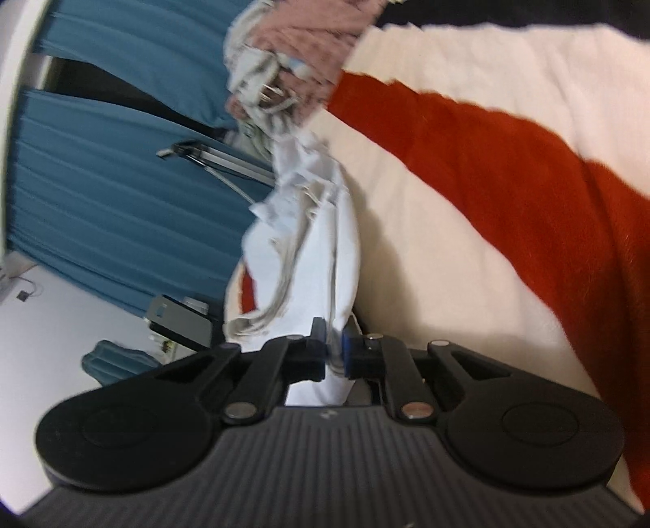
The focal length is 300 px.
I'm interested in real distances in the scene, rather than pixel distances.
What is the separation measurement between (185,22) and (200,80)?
35.8 cm

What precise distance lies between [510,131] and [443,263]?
0.109m

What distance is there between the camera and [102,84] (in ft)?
3.936

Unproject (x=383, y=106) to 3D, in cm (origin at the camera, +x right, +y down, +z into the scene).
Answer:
(6.8, -18.8, 35.5)

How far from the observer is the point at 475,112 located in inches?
8.22

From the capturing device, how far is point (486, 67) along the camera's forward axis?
0.212 m

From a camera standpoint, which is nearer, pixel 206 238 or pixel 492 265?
pixel 492 265

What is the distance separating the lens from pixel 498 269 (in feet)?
0.511

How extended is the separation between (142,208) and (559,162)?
204.8 centimetres

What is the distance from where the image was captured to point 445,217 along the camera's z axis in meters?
0.206

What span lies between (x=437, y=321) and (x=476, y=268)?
1.64 inches

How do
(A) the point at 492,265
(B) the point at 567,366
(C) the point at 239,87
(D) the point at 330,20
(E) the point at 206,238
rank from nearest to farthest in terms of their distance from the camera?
(B) the point at 567,366, (A) the point at 492,265, (D) the point at 330,20, (C) the point at 239,87, (E) the point at 206,238

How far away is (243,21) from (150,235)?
146.1cm

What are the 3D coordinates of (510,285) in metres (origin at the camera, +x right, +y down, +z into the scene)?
(0.099, 0.019, 0.145)

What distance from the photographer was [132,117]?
1.332m

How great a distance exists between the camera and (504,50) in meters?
0.194

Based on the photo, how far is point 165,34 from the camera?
1095 mm

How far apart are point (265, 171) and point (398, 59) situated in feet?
3.845

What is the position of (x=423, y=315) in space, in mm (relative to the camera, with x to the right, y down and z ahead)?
(62, 42, 192)

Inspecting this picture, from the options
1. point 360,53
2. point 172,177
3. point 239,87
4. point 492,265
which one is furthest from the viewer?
point 172,177

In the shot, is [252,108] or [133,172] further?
[133,172]

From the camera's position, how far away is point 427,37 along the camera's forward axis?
315 mm

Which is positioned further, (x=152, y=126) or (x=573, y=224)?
(x=152, y=126)
